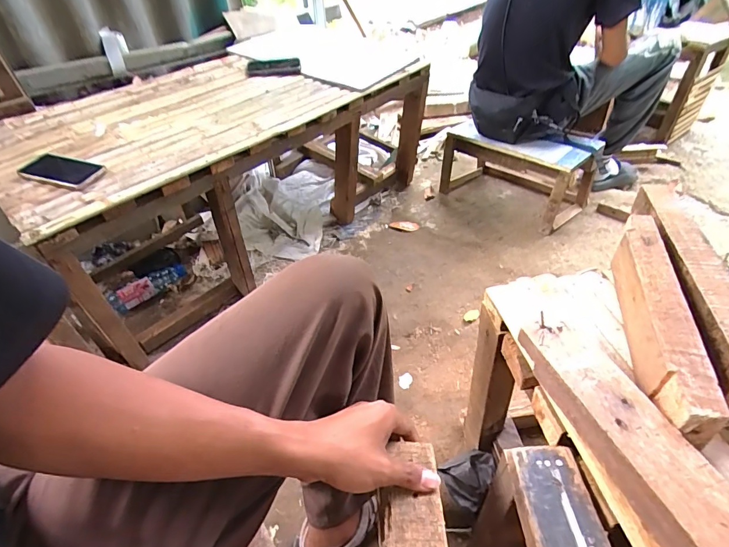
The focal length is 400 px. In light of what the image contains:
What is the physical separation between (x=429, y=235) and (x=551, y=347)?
0.926 meters

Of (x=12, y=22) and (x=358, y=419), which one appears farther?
(x=12, y=22)

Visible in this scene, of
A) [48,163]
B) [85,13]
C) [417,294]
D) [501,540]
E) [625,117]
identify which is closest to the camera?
[501,540]

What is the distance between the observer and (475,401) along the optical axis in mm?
669

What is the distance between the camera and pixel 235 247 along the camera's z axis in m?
0.973

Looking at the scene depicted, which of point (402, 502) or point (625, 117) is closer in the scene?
point (402, 502)

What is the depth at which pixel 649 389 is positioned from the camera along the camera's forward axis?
0.396m

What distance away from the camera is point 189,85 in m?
0.993

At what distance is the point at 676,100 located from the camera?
68.50 inches

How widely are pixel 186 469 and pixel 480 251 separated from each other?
1108 mm

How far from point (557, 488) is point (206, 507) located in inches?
11.67

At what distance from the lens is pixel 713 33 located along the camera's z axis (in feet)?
5.762

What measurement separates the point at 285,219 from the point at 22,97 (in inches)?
29.93

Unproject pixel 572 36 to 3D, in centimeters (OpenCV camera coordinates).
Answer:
(64.7, -73.8, 122.7)

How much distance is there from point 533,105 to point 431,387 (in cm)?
89.0

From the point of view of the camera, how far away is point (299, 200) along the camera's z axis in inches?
54.22

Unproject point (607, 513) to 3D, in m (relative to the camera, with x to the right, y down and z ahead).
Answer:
(0.205, 0.203, 0.345)

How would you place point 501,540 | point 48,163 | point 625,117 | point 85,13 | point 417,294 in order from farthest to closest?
1. point 625,117
2. point 85,13
3. point 417,294
4. point 48,163
5. point 501,540

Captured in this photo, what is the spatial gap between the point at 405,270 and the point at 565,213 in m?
0.652

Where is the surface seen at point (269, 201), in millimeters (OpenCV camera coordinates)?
(-336, -255, 1384)

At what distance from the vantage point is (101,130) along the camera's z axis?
2.712 feet

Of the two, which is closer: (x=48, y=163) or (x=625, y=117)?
(x=48, y=163)

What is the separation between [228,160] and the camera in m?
0.791
